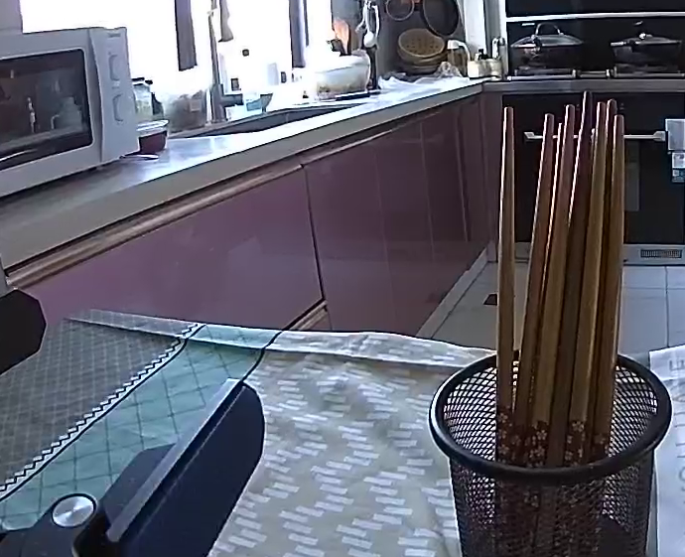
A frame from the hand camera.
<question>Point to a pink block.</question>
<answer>No pink block in view</answer>
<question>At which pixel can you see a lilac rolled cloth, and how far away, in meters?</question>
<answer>Not found</answer>
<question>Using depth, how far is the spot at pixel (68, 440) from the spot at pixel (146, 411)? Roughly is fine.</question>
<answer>Approximately 0.06 m</answer>
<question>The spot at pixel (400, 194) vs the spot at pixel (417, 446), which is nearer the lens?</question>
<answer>The spot at pixel (417, 446)</answer>
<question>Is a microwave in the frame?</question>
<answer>Yes</answer>
